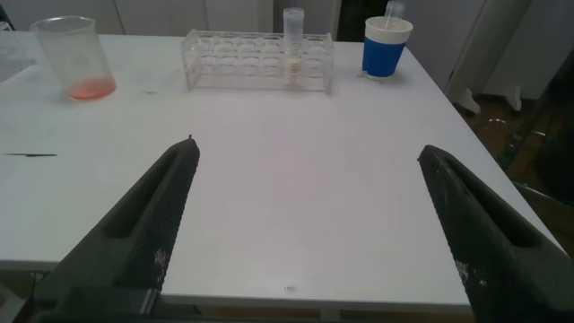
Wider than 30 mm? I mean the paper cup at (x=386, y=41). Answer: Yes.
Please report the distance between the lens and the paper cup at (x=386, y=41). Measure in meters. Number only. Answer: 0.475
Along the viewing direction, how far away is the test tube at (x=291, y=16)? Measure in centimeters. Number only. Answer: 42.9
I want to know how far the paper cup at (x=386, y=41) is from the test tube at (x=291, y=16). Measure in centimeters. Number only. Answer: 16.3
